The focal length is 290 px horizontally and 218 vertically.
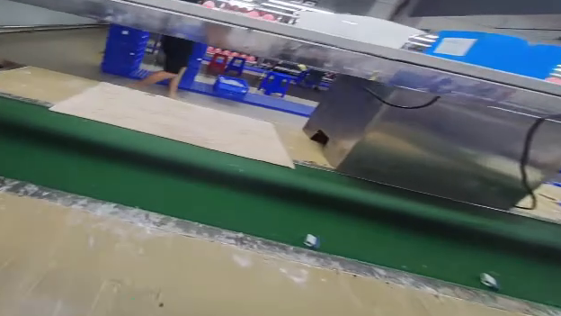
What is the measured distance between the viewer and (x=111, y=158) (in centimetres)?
62.2

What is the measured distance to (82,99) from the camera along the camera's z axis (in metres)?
0.849

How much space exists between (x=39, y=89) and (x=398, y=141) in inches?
50.89

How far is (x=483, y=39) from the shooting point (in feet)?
2.023

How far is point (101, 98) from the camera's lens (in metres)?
0.918

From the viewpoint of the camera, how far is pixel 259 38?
36.6cm

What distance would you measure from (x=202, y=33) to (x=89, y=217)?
465 millimetres

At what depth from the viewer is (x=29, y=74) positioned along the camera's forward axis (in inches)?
34.83

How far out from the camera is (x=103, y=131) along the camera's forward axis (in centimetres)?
72.9

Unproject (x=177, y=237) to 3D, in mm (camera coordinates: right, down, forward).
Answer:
(-188, 195, 554)

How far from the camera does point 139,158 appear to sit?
0.661 metres

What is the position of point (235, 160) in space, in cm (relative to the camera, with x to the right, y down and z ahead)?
(-12.6, 1.4, 85.7)

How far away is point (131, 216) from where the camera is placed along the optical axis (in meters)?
0.535

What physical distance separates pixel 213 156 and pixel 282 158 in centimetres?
26.4

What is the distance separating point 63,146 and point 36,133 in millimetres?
111

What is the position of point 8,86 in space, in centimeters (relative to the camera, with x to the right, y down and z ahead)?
(-93.8, -30.1, 73.7)

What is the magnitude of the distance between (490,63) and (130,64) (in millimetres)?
3267
